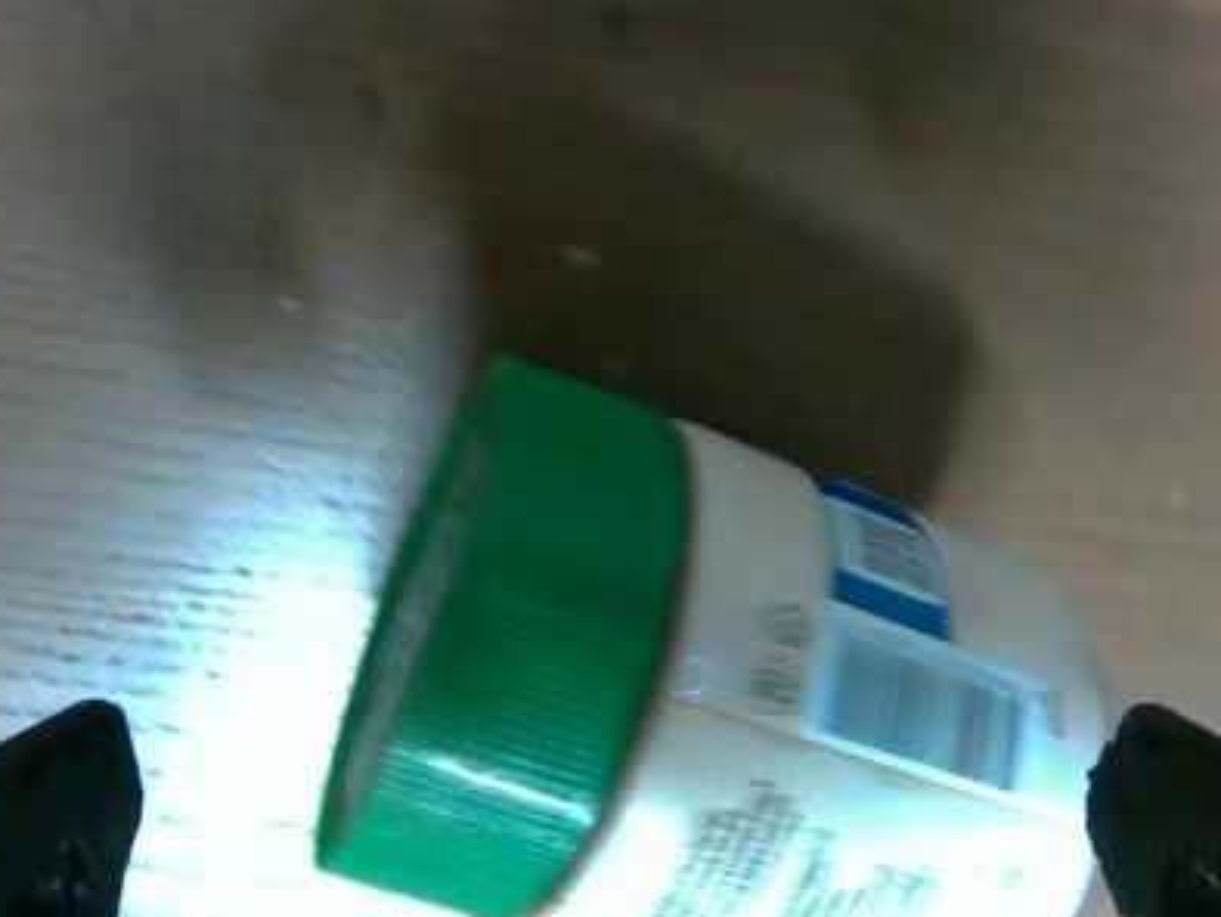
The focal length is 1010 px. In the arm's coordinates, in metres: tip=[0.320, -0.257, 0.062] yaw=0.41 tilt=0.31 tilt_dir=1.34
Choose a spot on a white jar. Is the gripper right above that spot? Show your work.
White jar: at (720, 735)
Where the gripper would land: (588, 733)
Gap right in the image ≈ 0.014 m
Gap up in the image ≈ -0.002 m
Image right, in the arm's axes = (cos(yaw), sin(yaw)) = (cos(0.41), sin(0.41)) = (0.917, 0.399)
Image up, in the arm's axes = (-sin(yaw), cos(yaw)) = (-0.399, 0.917)
Move = gap right × image right + gap up × image up = 0.014 × (0.917, 0.399) + (-0.002) × (-0.399, 0.917) = (0.014, 0.004) m
Target = tip + move = (0.320, -0.257) + (0.014, 0.004) = (0.334, -0.253) m
Length of the move = √(0.014² + 0.004²) = 0.015 m
Lined up (within 0.02 m)? 0.015 < 0.02, so yes
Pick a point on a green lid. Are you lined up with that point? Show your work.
Green lid: at (522, 624)
Where the gripper would land: (588, 733)
Gap right in the image ≈ -0.006 m
Gap up in the image ≈ 0.010 m
Image right, in the arm's axes = (cos(yaw), sin(yaw)) = (cos(0.41), sin(0.41)) = (0.917, 0.399)
Image up, in the arm's axes = (-sin(yaw), cos(yaw)) = (-0.399, 0.917)
Move = gap right × image right + gap up × image up = -0.006 × (0.917, 0.399) + 0.010 × (-0.399, 0.917) = (-0.009, 0.007) m
Target = tip + move = (0.320, -0.257) + (-0.009, 0.007) = (0.311, -0.250) m
Length of the move = √((-0.009)² + 0.007²) = 0.011 m
Lined up (within 0.02 m)? 0.011 < 0.02, so yes
